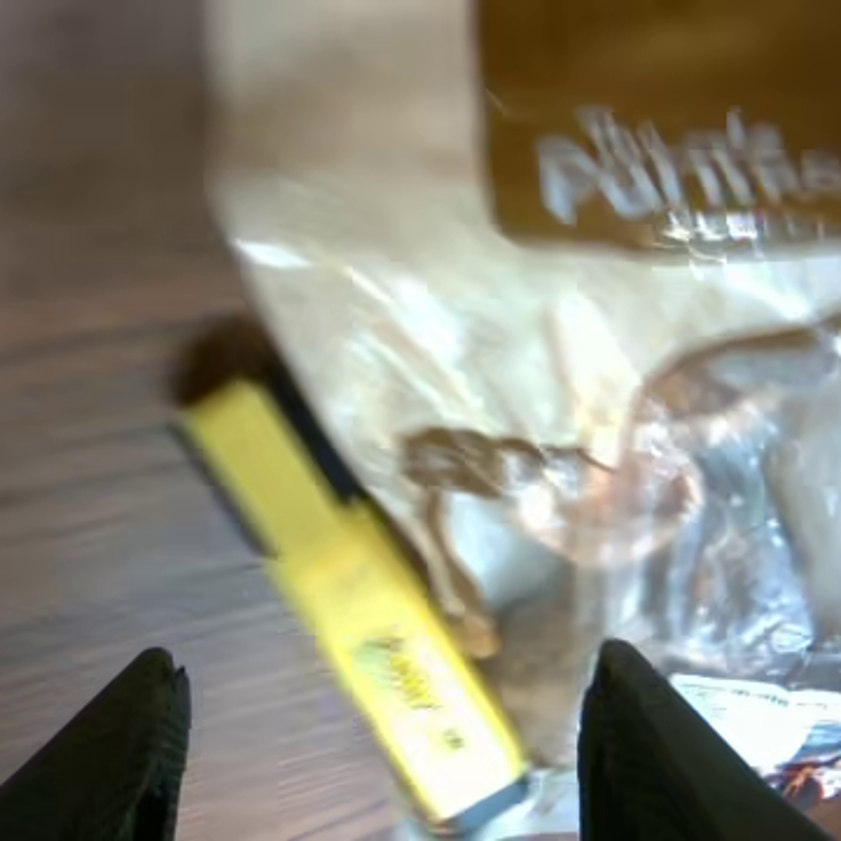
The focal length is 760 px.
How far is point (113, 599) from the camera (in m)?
0.174
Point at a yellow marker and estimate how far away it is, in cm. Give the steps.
Position in the image: (344, 580)
Opposite edges: (312, 631), (408, 569)
Size in pixels = √((408 - 312)² + (631 - 569)²) = 114 px
True size ≈ 2.4 cm
Distance from the camera = focal length · true size / size in pixels = 760 · 2.4 / 114 = 16.0 cm
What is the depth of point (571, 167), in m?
0.115
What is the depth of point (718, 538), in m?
0.153
